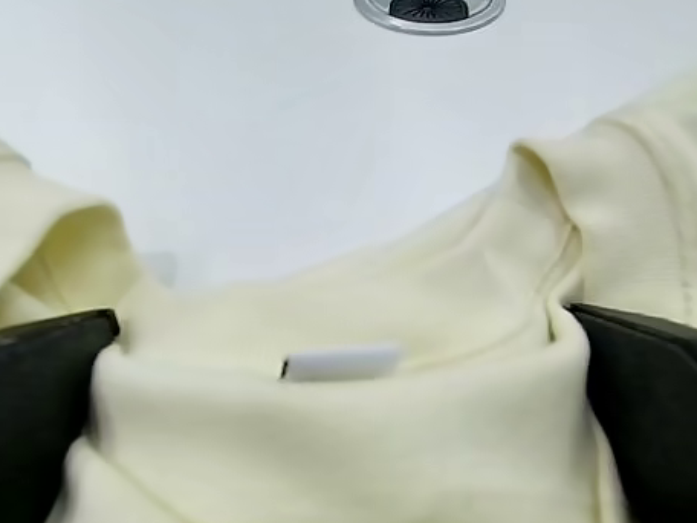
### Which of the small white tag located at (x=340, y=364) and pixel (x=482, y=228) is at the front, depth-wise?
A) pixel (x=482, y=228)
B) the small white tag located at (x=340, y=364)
B

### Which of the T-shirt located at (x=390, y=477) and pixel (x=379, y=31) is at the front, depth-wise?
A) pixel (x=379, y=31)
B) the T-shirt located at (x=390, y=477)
B

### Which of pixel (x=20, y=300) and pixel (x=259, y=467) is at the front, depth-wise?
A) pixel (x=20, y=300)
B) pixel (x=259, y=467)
B

